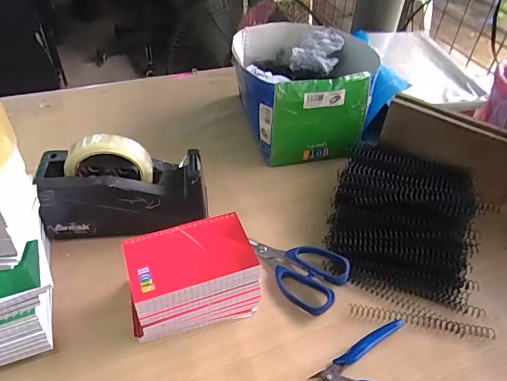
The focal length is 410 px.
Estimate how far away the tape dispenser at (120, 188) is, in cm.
51.5
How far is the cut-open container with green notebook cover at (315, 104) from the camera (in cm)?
69.7
